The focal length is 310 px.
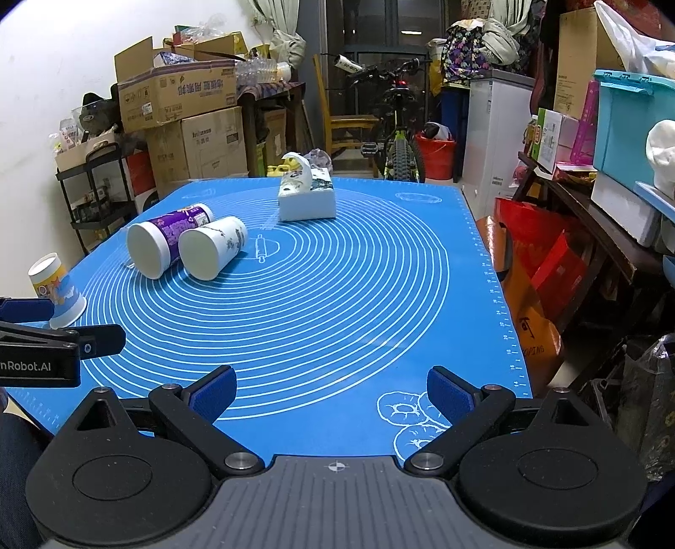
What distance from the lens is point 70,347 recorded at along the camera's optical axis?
4.26 inches

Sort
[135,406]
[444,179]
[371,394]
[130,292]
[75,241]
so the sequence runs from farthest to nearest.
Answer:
[444,179] → [75,241] → [130,292] → [371,394] → [135,406]

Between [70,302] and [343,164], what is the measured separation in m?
2.251

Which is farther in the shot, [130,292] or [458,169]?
[458,169]

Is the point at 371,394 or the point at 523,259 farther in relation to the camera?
the point at 523,259

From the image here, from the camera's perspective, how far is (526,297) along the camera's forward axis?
674 mm

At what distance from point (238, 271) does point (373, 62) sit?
10.105ft

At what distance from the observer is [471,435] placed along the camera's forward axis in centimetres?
6.5

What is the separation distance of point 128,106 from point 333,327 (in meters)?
1.248

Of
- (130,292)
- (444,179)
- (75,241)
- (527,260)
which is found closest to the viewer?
(130,292)

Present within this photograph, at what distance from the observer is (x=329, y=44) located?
2.003 metres

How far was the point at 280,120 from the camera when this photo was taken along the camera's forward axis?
168.7 cm

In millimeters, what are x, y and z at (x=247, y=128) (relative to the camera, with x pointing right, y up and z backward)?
(-443, 820, -1333)

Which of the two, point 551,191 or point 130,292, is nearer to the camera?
point 130,292

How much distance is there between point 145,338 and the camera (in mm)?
293

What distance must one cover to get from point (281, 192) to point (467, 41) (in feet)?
6.668

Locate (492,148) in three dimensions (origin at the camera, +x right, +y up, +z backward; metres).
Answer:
(0.755, 0.720, -1.279)

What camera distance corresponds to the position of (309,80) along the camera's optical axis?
1.862m

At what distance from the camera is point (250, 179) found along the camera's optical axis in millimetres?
717

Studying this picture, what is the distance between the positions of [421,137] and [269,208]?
1928 mm

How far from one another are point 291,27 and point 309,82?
1.534 feet

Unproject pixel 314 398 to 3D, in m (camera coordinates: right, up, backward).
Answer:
(-0.019, -0.080, -0.240)

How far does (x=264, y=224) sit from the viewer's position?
1.631 feet
